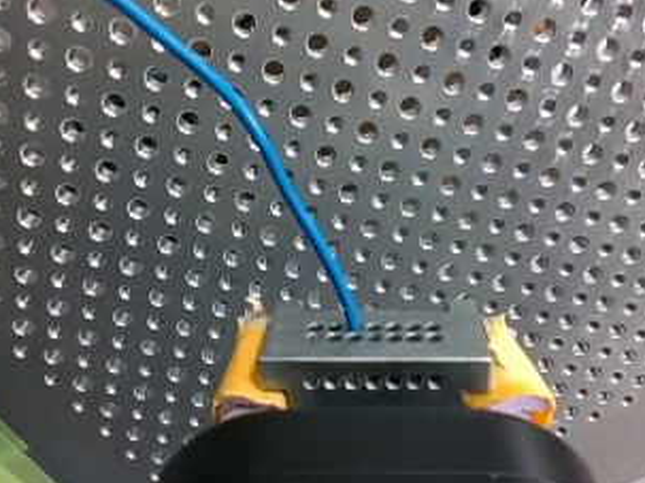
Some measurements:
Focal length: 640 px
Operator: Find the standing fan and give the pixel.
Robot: not in view
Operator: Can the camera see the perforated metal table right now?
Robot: yes
